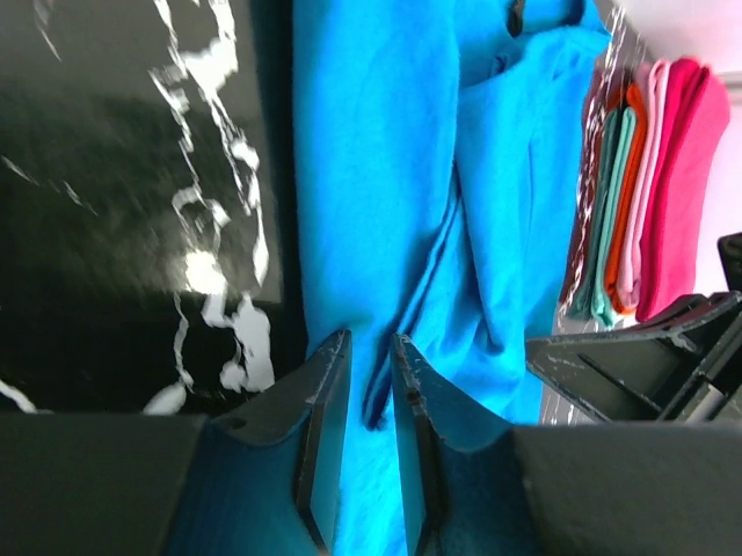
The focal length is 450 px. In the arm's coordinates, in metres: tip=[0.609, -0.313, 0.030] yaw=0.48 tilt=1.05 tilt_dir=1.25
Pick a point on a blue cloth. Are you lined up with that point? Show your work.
Blue cloth: at (413, 92)
Spot straight below the gripper: (359, 338)
Error right in the picture ≈ 0.017 m
Error up in the picture ≈ 0.079 m
Picture right, in the arm's axes = (cos(yaw), sin(yaw)) = (cos(0.48), sin(0.48)) = (0.887, 0.462)
Picture up, in the arm's axes = (-sin(yaw), cos(yaw)) = (-0.462, 0.887)
Move = error right × picture right + error up × picture up = 0.017 × (0.887, 0.462) + 0.079 × (-0.462, 0.887) = (-0.021, 0.078) m
New position = tip + move = (0.609, -0.313) + (-0.021, 0.078) = (0.588, -0.235) m
Distance to move = √((-0.021)² + 0.078²) = 0.081 m
Lined up (within 0.02 m)? 0.081 ≥ 0.02, so no
